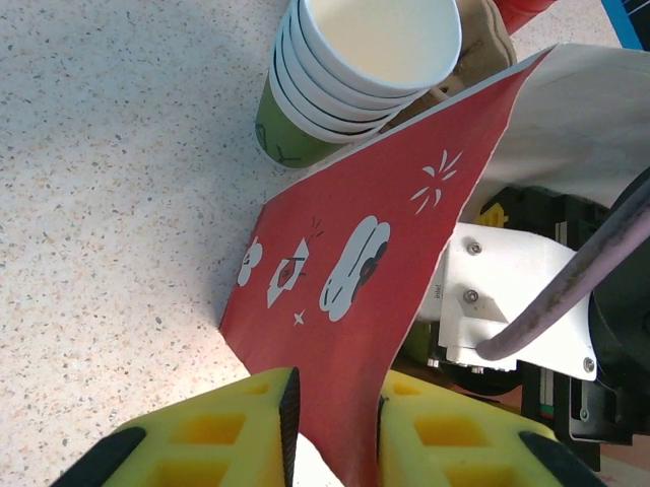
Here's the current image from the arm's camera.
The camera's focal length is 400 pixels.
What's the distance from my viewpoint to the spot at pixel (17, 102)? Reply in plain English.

Roughly 27.6 cm.

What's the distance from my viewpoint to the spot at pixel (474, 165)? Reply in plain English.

Roughly 8.3 cm.

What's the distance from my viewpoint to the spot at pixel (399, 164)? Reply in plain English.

Roughly 11.6 cm.

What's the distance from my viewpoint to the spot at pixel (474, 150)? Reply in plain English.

Roughly 8.6 cm.

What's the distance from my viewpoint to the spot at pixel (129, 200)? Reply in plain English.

Roughly 29.5 cm.

